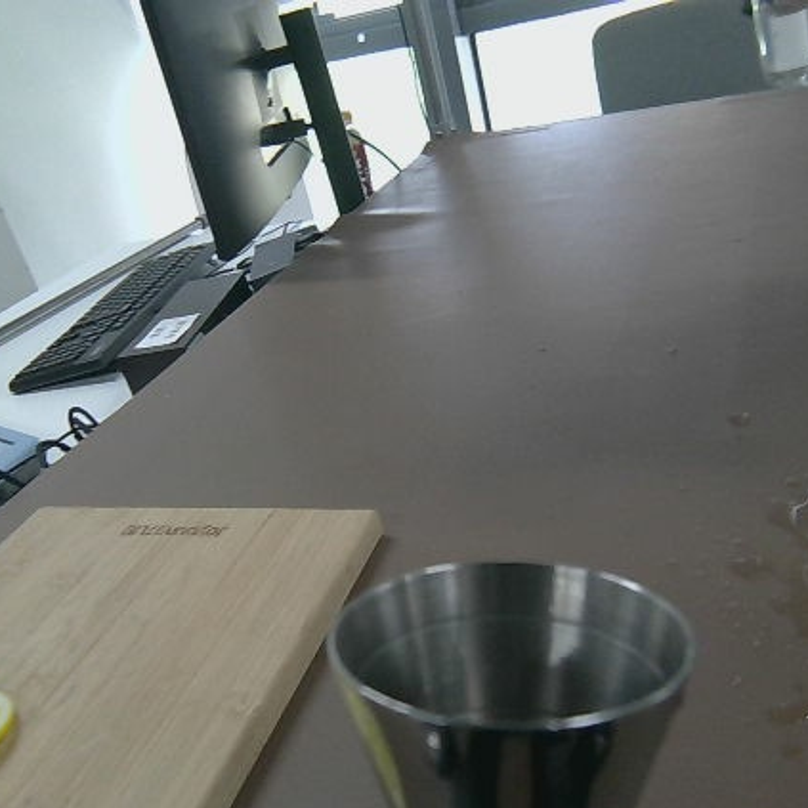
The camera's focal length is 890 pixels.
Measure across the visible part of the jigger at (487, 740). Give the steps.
Physical size: about 3.9 cm
Endpoints: (363, 740), (661, 740)
Size in pixels = 661 - 363 = 298 px
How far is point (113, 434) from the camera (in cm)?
68.9
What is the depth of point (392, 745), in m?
0.110
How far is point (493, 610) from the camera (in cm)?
14.5
